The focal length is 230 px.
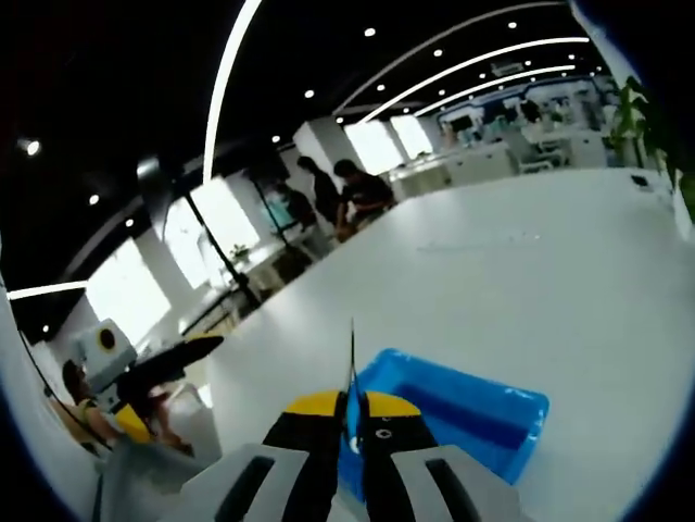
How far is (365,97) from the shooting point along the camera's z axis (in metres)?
3.586

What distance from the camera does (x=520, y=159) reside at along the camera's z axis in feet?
3.984

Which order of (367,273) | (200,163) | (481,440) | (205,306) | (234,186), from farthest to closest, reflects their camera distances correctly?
1. (234,186)
2. (200,163)
3. (205,306)
4. (367,273)
5. (481,440)

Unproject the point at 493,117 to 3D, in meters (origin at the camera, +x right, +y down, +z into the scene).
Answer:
(3.165, -3.549, 3.365)

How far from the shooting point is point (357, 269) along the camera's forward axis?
0.630 metres

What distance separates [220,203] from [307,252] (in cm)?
259.6

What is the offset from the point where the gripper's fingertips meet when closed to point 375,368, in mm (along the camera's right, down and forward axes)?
(21, 27, 91)

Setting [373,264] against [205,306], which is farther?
[205,306]

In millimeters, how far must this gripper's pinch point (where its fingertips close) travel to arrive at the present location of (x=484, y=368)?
158

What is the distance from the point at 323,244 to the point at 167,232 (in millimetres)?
3182

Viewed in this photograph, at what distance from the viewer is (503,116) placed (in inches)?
124.49

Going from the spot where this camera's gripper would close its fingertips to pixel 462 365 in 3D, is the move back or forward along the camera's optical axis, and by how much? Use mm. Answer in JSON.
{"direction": "forward", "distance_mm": 92}

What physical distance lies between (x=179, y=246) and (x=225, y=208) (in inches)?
44.45

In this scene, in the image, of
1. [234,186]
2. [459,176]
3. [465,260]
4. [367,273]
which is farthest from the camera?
[234,186]

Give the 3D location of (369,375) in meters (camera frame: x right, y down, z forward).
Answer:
(0.020, 0.096, 0.213)

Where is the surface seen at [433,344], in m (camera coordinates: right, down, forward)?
(0.106, 0.082, 0.269)

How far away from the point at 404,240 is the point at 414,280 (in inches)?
9.61

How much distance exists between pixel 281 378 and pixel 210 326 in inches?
165.21

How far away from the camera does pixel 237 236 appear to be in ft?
12.798

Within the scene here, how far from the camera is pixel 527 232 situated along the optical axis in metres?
0.351

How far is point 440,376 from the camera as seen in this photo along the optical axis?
17.4 cm

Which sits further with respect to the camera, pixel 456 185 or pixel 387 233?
pixel 456 185

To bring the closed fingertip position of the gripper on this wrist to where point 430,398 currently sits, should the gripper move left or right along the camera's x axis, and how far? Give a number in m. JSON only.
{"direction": "right", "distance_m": 0.076}

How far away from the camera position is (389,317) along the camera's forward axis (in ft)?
1.207

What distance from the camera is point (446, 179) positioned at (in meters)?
2.799

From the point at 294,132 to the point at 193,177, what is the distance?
7.058 feet

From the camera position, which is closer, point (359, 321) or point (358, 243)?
point (359, 321)
